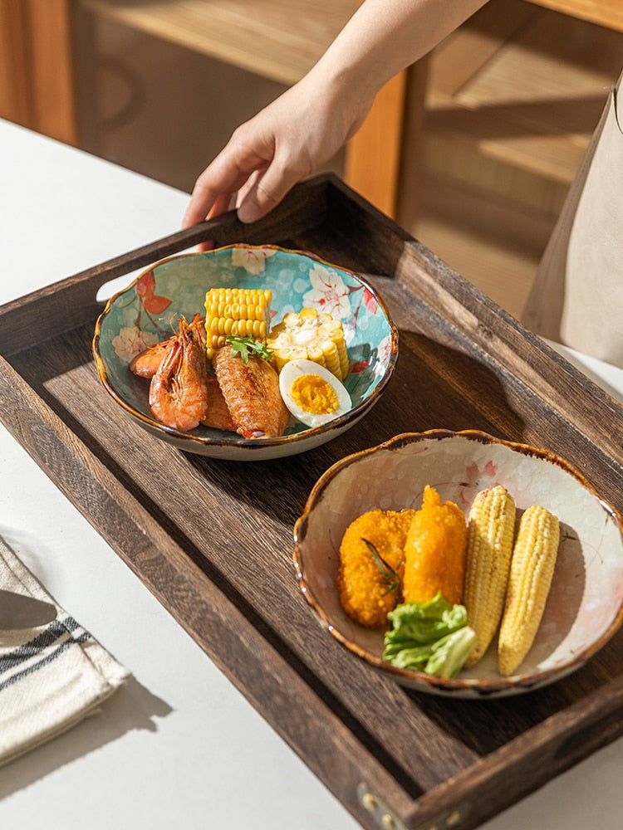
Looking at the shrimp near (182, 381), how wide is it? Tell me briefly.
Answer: The shrimp near (182, 381) is roughly 3.7 centimeters across.
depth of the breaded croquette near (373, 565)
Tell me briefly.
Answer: The estimated depth of the breaded croquette near (373, 565) from the camera is 87.3 centimeters.
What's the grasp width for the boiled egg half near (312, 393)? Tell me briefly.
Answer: For the boiled egg half near (312, 393), the width is 4.0 centimeters.
